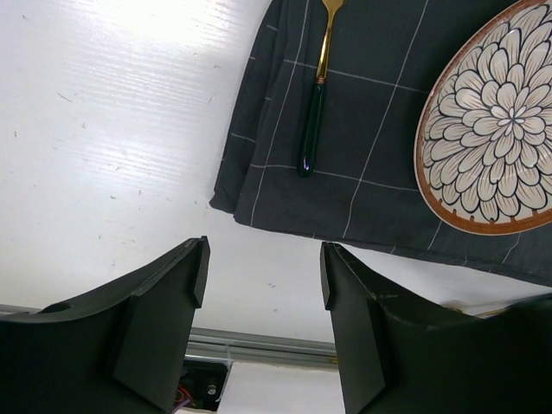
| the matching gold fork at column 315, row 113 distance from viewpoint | 28.2 centimetres |
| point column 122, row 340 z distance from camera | 7.5 centimetres |
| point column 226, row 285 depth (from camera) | 38.0 centimetres |
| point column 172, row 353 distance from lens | 11.0 centimetres |
